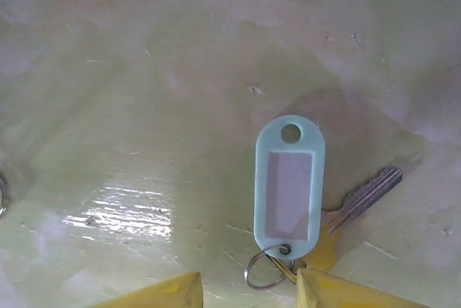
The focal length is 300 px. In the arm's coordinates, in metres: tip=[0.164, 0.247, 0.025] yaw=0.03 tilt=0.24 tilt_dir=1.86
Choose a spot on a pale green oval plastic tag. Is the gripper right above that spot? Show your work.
Pale green oval plastic tag: at (290, 184)
Spot straight below the gripper: (251, 260)
Gap right in the picture ≈ 0.014 m
Gap up in the picture ≈ 0.028 m
Picture right, in the arm's axes = (cos(yaw), sin(yaw)) = (cos(0.03), sin(0.03)) = (1.000, 0.030)
Picture up, in the arm's axes = (-sin(yaw), cos(yaw)) = (-0.030, 1.000)
Move = gap right * picture right + gap up * picture up = 0.014 * (1.000, 0.030) + 0.028 * (-0.030, 1.000) = (0.013, 0.028) m
Goal = tip + move = (0.164, 0.247) + (0.013, 0.028) = (0.177, 0.275) m
Length of the move = sqrt(0.013^2 + 0.028^2) = 0.031 m
Lined up (within 0.02 m)? 0.031 >= 0.02, so no
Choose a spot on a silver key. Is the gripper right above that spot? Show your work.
Silver key: at (372, 193)
Spot straight below the gripper: (251, 260)
Gap right in the picture ≈ 0.042 m
Gap up in the picture ≈ 0.025 m
Picture right, in the arm's axes = (cos(yaw), sin(yaw)) = (cos(0.03), sin(0.03)) = (1.000, 0.030)
Picture up, in the arm's axes = (-sin(yaw), cos(yaw)) = (-0.030, 1.000)
Move = gap right * picture right + gap up * picture up = 0.042 * (1.000, 0.030) + 0.025 * (-0.030, 1.000) = (0.041, 0.026) m
Goal = tip + move = (0.164, 0.247) + (0.041, 0.026) = (0.205, 0.273) m
Length of the move = sqrt(0.041^2 + 0.026^2) = 0.049 m
Lined up (within 0.02 m)? 0.049 >= 0.02, so no
